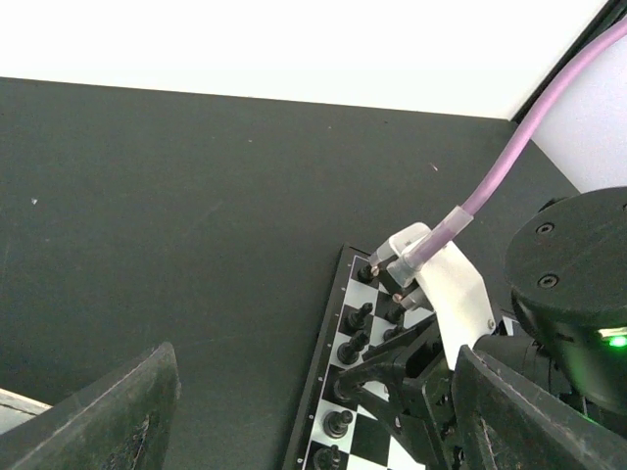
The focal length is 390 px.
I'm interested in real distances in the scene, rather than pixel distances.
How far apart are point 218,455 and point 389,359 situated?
0.149 metres

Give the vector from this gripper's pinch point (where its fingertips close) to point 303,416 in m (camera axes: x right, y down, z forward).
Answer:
(-0.010, 0.105, 0.200)

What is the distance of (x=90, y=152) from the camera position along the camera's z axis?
1.349 feet

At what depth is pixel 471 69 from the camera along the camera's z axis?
69.2 cm

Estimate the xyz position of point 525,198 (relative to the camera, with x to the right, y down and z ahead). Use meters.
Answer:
(0.344, -0.065, 0.624)

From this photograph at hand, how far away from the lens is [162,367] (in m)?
0.087

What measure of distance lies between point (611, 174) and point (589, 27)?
269mm

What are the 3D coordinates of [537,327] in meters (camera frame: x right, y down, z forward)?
(0.075, 0.030, 0.128)

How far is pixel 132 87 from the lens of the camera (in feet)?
1.743

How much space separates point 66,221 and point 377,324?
0.306 m

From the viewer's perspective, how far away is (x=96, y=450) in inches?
2.49

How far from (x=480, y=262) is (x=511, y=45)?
43.9 cm

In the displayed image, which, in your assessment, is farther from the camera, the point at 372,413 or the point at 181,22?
the point at 181,22

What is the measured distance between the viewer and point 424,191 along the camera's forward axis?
1.799 ft

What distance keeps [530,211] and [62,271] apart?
24.57 inches

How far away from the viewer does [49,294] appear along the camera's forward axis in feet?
1.011

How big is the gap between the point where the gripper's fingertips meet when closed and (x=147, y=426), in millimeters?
40

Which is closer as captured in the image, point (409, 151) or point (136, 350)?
point (136, 350)

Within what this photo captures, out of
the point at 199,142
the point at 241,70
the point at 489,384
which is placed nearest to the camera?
the point at 489,384

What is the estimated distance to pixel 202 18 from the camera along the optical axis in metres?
0.487

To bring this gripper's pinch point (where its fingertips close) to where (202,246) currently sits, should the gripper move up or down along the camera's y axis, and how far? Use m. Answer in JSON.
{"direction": "up", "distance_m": 0.025}

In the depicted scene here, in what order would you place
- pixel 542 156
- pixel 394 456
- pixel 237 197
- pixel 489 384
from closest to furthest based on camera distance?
pixel 489 384
pixel 394 456
pixel 237 197
pixel 542 156

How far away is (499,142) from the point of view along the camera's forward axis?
0.719 metres

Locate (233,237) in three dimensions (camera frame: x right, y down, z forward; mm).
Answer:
(-84, 0, 399)

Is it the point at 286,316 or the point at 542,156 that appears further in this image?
the point at 542,156

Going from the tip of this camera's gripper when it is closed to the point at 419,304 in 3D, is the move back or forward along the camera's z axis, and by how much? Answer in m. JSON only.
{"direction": "forward", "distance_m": 0.113}

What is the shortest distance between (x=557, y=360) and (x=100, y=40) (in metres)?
0.569
